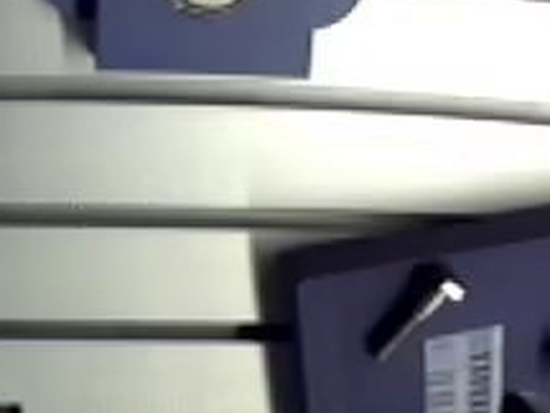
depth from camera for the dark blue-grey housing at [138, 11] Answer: The depth is 0.321 m.
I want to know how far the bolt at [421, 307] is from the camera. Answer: It's about 0.391 m away.
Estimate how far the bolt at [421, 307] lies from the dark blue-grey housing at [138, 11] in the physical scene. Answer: 0.163 m
